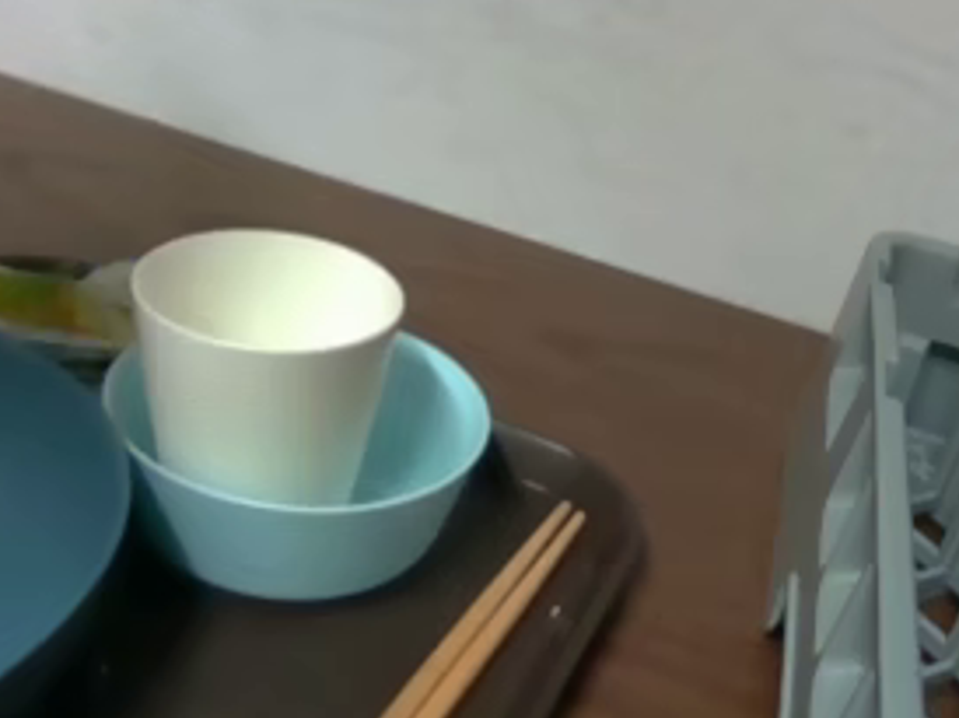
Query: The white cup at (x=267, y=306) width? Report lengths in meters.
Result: I'd estimate 0.07 m.
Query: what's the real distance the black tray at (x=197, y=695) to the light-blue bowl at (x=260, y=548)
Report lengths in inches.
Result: Roughly 2 in in a straight line.
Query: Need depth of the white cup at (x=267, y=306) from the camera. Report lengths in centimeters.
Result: It's about 35 cm away.
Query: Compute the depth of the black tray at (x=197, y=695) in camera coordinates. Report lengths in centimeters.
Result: About 31 cm from the camera.
